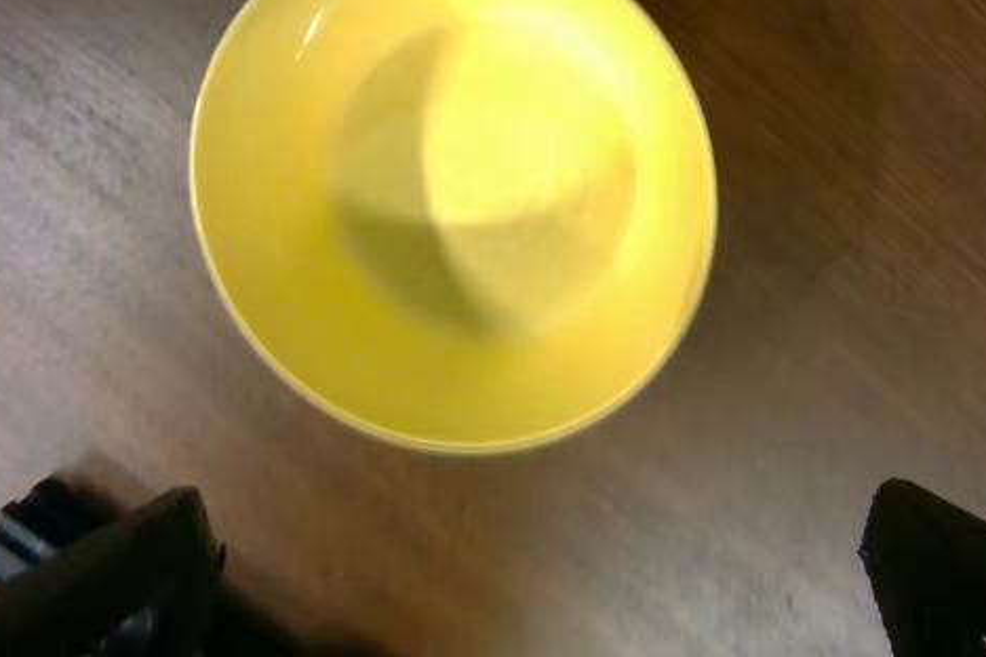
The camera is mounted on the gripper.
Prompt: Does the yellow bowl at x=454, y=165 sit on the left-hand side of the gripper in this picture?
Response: yes

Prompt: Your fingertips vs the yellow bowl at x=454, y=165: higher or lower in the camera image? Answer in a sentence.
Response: The fingertips are lower in the camera image.

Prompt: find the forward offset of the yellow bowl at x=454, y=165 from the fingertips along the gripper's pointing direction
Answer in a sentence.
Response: Counting only the direction the gripper points, the yellow bowl at x=454, y=165 is ahead of the jaw tips by 0.117 m.

